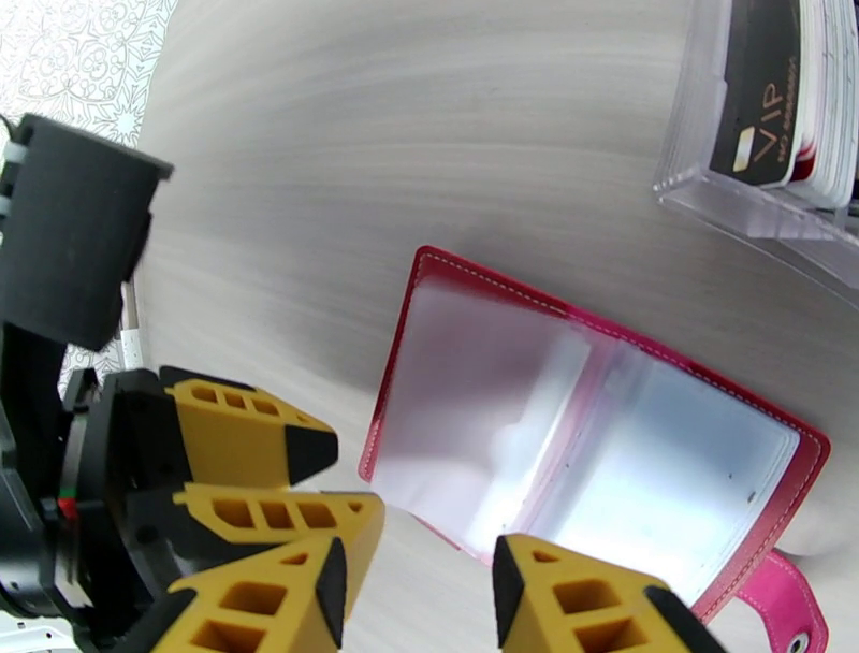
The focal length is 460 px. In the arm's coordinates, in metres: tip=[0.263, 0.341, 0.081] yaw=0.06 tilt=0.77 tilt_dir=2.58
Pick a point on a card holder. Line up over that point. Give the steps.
Card holder: pixel (601, 451)
Going straight down, the gripper lands at: (551, 472)
Offset right in the image ≈ 0.017 m
Offset up in the image ≈ 0.009 m
Image right, in the arm's axes = (cos(yaw), sin(yaw)) = (cos(0.06), sin(0.06)) = (0.998, 0.060)
Image up, in the arm's axes = (-sin(yaw), cos(yaw)) = (-0.060, 0.998)
Move = offset right × image right + offset up × image up = 0.017 × (0.998, 0.060) + 0.009 × (-0.060, 0.998) = (0.016, 0.010) m
Target = tip + move = (0.263, 0.341) + (0.016, 0.010) = (0.279, 0.351) m
Length of the move = √(0.016² + 0.010²) = 0.019 m
Lined up before moving (within 0.02 m)? 0.019 < 0.02, so yes
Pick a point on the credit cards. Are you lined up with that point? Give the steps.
Credit cards: pixel (768, 98)
Going straight down, the gripper lands at: (551, 472)
Offset right in the image ≈ 0.070 m
Offset up in the image ≈ 0.100 m
Image right, in the arm's axes = (cos(yaw), sin(yaw)) = (cos(0.06), sin(0.06)) = (0.998, 0.060)
Image up, in the arm's axes = (-sin(yaw), cos(yaw)) = (-0.060, 0.998)
Move = offset right × image right + offset up × image up = 0.070 × (0.998, 0.060) + 0.100 × (-0.060, 0.998) = (0.064, 0.104) m
Target = tip + move = (0.263, 0.341) + (0.064, 0.104) = (0.327, 0.445) m
Length of the move = √(0.064² + 0.104²) = 0.122 m
Lined up (within 0.02 m)? 0.122 ≥ 0.02, so no
